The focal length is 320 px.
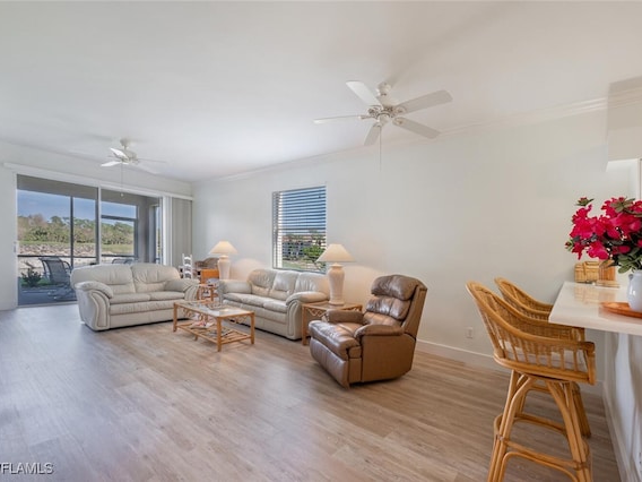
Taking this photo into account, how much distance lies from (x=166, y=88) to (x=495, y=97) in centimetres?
328

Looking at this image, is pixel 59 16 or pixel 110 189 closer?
pixel 59 16

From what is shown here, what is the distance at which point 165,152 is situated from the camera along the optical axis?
214 inches

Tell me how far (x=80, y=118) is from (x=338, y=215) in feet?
11.9

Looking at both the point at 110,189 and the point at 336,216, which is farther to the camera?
the point at 110,189

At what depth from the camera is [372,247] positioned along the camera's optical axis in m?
4.69

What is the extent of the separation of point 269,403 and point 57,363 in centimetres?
251

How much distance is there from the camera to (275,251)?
6262 millimetres

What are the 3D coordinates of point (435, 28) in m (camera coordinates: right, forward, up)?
(0.80, 2.15, 1.47)

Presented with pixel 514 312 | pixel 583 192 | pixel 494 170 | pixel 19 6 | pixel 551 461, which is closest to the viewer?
pixel 551 461

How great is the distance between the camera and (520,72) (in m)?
2.63

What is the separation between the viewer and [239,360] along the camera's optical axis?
12.1 feet

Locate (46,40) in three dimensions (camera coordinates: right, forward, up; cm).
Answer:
(-211, 256, 155)

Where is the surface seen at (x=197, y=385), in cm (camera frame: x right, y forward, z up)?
(-115, 302, -135)

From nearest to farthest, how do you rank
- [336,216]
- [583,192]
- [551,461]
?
[551,461], [583,192], [336,216]

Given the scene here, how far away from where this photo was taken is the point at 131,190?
23.6 ft

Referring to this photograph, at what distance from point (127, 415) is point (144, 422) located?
7.6 inches

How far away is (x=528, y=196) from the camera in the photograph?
10.9ft

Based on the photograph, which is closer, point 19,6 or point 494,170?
point 19,6

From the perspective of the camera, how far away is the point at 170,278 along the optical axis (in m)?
6.13

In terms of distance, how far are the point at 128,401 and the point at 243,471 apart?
1.41 m

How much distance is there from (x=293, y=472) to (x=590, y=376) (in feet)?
5.47

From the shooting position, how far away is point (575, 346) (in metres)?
1.46
